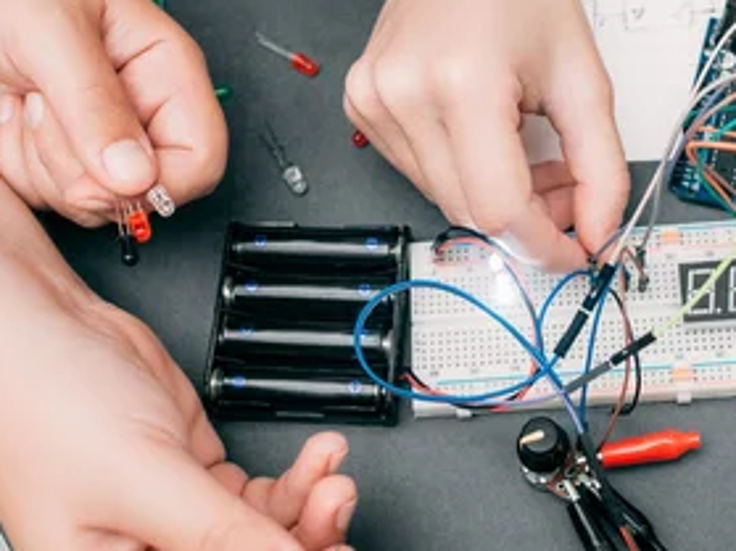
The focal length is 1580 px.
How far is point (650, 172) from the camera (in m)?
0.490
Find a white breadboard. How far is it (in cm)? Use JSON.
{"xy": [705, 351], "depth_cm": 47.1}
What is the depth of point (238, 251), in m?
0.485
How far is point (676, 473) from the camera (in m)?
0.466
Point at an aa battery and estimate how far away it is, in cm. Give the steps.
Position in the image: (296, 396)
Edges: (207, 388), (394, 404)
Size in pixels = √((394 - 207)² + (404 - 388)²) = 188 px
True size ≈ 5.6 cm
Depth = focal length × true size / size in pixels = 1580 × 5.6 / 188 = 47.1 cm
